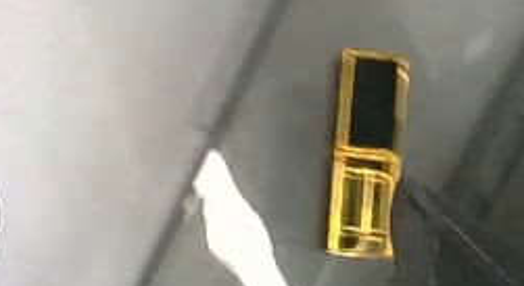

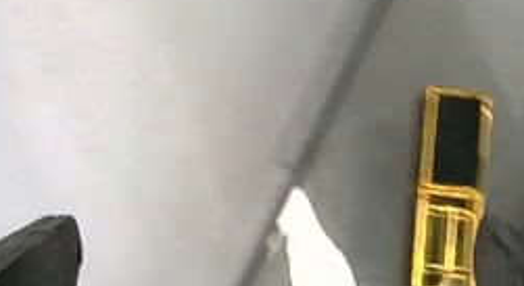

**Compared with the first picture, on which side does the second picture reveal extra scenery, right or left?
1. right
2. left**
2

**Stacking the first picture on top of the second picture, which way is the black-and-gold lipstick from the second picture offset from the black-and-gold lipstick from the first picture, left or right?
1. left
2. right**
2

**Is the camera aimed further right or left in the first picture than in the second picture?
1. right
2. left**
1

